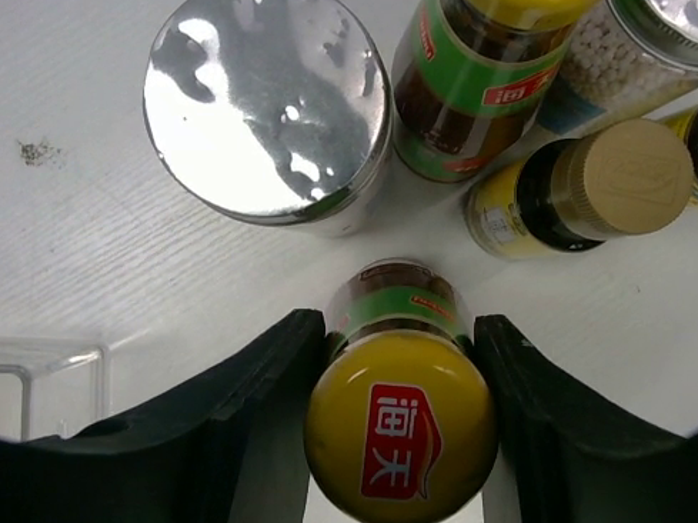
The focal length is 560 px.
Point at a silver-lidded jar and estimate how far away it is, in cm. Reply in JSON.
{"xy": [267, 97], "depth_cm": 12.6}
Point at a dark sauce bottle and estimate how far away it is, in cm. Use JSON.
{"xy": [403, 432], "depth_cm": 9.4}
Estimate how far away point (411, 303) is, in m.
0.122
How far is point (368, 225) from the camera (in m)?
0.274
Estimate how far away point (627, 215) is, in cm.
13.1
